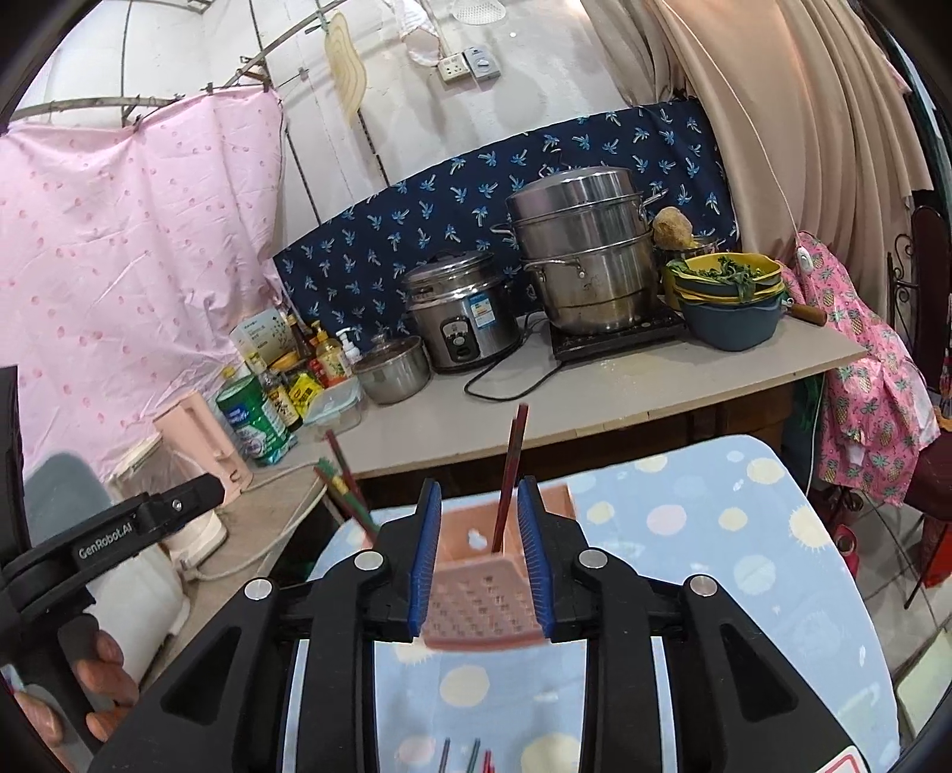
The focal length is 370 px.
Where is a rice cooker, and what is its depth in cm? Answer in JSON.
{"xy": [457, 304], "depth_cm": 79.4}
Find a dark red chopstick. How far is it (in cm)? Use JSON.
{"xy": [513, 452], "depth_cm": 26.5}
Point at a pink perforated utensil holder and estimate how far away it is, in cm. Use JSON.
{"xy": [481, 594], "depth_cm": 26.3}
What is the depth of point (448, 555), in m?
0.320
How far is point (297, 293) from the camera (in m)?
1.135
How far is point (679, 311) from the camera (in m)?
0.711
